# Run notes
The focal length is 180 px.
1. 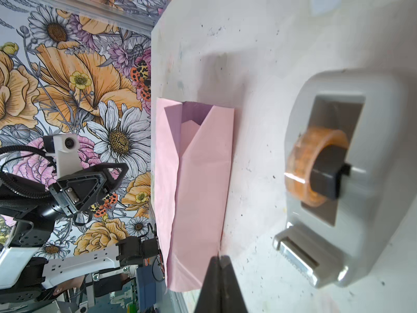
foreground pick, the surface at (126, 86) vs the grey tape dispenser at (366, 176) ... grey tape dispenser at (366, 176)
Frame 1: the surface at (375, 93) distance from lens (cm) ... 6.7
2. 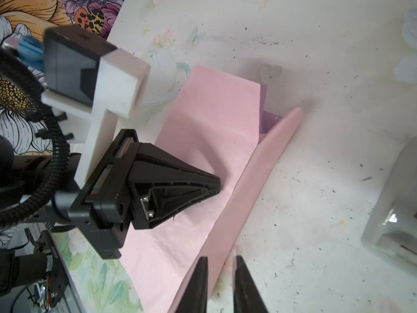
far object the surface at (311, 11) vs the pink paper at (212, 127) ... surface at (311, 11)
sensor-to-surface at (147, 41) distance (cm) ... 47.7
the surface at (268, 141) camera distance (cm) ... 17.5
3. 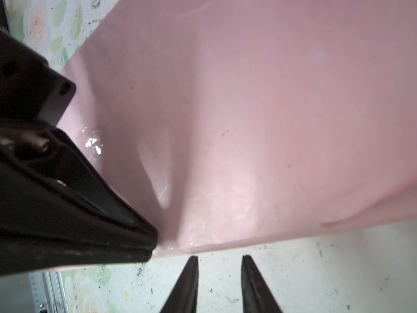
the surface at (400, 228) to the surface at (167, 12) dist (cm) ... 18.0
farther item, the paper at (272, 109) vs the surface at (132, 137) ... surface at (132, 137)
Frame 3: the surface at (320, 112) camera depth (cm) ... 5.9
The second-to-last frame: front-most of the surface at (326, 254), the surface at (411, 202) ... surface at (411, 202)
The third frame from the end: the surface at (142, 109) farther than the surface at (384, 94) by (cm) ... 78.3
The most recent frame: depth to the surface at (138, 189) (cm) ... 10.3
